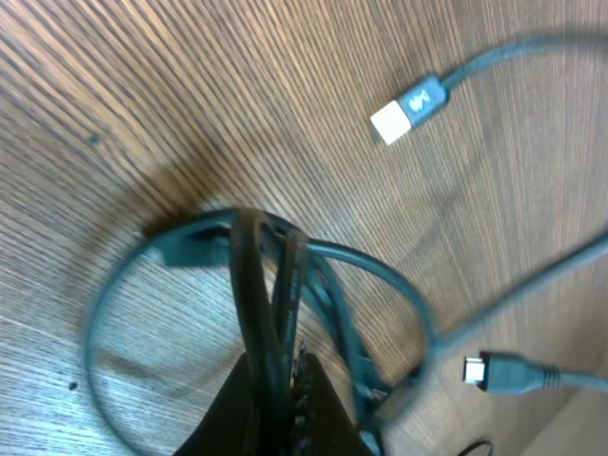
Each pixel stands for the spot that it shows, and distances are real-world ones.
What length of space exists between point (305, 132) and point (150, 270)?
7.7cm

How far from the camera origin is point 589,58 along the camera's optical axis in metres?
0.255

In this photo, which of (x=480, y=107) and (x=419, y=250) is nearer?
(x=480, y=107)

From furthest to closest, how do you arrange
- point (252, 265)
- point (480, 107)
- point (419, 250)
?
point (419, 250)
point (480, 107)
point (252, 265)

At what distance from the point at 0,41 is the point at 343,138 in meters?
0.117

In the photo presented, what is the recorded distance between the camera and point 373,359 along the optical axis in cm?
27.8

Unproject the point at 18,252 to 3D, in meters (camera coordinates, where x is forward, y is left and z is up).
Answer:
(0.115, 0.084, -0.007)

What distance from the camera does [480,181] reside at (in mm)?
249

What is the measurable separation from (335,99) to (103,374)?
5.43 inches

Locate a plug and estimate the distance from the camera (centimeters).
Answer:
[422,104], 18.2 centimeters

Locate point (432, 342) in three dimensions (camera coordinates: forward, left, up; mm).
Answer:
(324, -99, -89)

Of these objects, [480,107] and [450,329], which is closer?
[480,107]

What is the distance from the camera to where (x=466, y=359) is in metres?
0.387

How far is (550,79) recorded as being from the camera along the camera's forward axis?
24.0 cm

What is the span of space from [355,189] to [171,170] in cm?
8.7

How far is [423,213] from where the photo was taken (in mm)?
230

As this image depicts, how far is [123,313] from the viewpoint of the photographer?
0.146m

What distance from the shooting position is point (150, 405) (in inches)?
6.97
